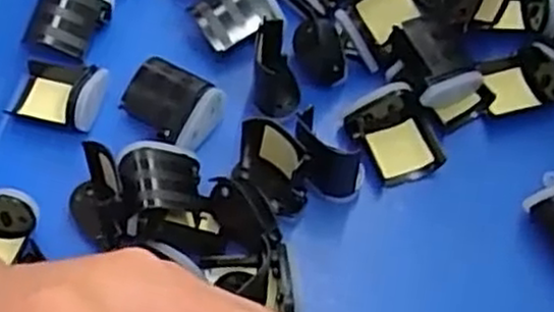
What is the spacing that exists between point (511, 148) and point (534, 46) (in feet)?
0.19

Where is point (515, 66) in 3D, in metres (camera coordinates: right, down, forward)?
(0.121, -0.045, 0.384)

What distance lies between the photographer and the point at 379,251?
33.7cm

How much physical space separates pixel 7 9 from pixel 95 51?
1.95 inches

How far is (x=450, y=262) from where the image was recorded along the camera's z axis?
33.6 cm

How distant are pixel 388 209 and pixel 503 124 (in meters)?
0.07

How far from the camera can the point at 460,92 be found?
0.36 m

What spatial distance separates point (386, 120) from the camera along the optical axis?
0.36m

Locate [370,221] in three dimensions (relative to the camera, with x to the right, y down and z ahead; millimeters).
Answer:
(42, 30, 341)

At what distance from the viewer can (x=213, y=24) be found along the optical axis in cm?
37.4

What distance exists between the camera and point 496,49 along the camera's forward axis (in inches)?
15.06

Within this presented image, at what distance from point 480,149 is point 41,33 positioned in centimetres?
22.1

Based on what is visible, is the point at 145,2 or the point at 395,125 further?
the point at 145,2

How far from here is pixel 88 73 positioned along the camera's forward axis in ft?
1.16

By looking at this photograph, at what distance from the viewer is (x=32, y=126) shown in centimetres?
34.8

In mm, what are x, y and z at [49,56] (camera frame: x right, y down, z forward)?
(-112, -49, 361)

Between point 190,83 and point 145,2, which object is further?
point 145,2

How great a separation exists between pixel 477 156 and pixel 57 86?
0.21 meters

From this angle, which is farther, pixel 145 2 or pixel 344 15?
pixel 145 2

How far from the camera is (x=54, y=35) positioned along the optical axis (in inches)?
14.18
